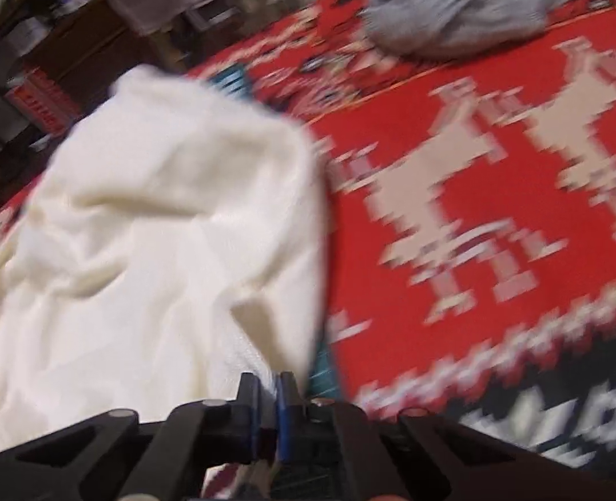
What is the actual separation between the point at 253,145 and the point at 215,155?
2.5 cm

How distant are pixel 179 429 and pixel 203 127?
22.0 cm

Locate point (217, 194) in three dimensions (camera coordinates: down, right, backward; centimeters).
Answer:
(-3.6, -5.8, -26.7)

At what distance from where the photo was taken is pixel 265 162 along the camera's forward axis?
0.266 metres

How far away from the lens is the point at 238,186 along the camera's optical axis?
268 mm

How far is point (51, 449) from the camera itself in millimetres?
62

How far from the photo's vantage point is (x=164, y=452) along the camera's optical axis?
0.066 meters

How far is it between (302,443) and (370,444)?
0.85 inches

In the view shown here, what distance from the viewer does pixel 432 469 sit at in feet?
0.212

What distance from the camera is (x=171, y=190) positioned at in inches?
10.34

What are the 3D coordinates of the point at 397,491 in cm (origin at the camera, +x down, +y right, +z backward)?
(3.7, 1.5, -5.7)

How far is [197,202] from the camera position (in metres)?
0.266

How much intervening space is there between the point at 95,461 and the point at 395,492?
0.049 metres

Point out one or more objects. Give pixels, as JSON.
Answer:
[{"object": "crumpled grey garment", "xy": [463, 0]}]

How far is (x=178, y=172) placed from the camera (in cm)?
26.3

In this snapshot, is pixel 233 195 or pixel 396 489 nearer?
pixel 396 489

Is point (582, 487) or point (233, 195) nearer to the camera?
point (582, 487)
